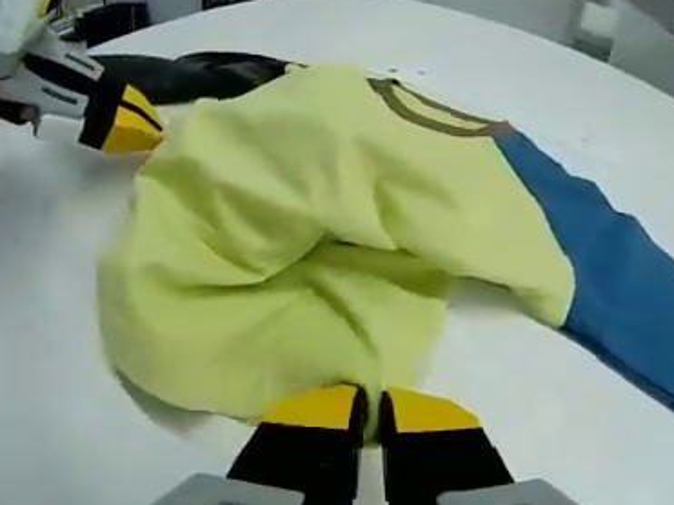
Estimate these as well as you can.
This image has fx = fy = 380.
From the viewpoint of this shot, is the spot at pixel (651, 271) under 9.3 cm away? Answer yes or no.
no
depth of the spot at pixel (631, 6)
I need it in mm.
1211
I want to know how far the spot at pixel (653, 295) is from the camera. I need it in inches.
7.4
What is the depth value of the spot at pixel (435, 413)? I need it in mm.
97
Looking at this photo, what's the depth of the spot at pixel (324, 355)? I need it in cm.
13.9
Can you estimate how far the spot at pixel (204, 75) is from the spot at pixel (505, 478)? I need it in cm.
35.7
